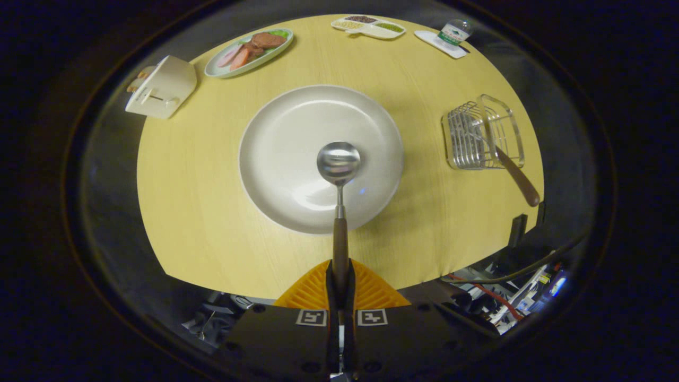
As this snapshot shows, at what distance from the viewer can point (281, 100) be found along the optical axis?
205 mm

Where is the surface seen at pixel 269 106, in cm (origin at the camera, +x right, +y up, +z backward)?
(-10.7, 15.2, -20.3)

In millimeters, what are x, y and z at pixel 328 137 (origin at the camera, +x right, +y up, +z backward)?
(-22, 99, -234)

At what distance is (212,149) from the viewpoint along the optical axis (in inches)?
9.22

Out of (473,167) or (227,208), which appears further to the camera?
(227,208)

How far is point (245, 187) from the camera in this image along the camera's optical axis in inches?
8.41

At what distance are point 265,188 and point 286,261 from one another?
5.22 inches

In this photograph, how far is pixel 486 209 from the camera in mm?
246

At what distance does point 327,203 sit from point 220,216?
19.0 cm

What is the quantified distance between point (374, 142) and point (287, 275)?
268mm

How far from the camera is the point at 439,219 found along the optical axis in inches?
9.59

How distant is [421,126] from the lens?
9.38 inches

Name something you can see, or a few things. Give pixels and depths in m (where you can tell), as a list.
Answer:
- white toaster (162, 88)
- fork (512, 170)
- big white plate (286, 137): 0.232 m
- small bottle (453, 33)
- spoon (338, 162): 0.196 m
- pale wooden counter (212, 213): 0.242 m

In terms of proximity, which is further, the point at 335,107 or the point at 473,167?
the point at 335,107

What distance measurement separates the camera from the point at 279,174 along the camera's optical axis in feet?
0.78

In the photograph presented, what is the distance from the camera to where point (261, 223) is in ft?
0.80

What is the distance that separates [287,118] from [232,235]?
23.5 centimetres
